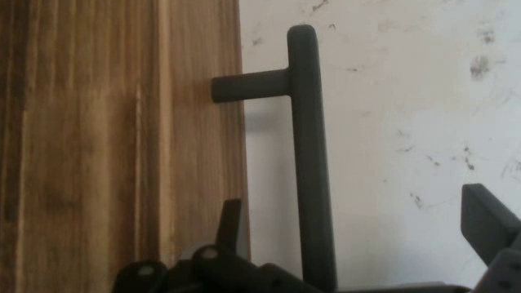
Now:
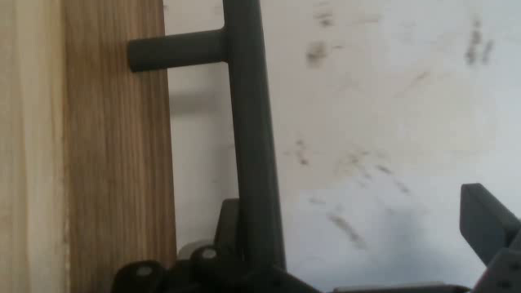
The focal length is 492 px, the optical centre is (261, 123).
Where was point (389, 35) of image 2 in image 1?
out of view
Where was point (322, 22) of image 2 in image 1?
[484, 39]
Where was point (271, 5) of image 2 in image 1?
[433, 23]
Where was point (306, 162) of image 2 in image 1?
[470, 168]
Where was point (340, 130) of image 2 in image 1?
[503, 139]
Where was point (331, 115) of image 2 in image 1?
[494, 125]
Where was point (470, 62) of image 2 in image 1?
out of view
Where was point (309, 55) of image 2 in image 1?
[472, 69]
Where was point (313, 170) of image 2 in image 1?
[478, 175]
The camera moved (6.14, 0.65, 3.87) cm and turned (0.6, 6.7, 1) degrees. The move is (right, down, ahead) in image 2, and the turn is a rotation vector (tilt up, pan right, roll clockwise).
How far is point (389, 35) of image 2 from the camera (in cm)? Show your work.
In image 1: out of view, so can't triangulate
Depth ≈ 26.0 cm
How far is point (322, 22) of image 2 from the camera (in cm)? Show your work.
In image 1: (484, 39)
Lens distortion: small
With the camera's turn undone = (484, 39) rotated by (-0.6, -6.7, -1) degrees = (416, 45)
Shift in x = 416 - 322 = 94 px
Pixels from centre = 416 - 261 = 155 px
Depth = (focal length × move right - pixels from centre × move ahead) / shift = (492 × 6.14 - 155 × 3.87) / 94 = (3020.88 - 599.85) / 94 = 2421.03 / 94 = 25.8 cm
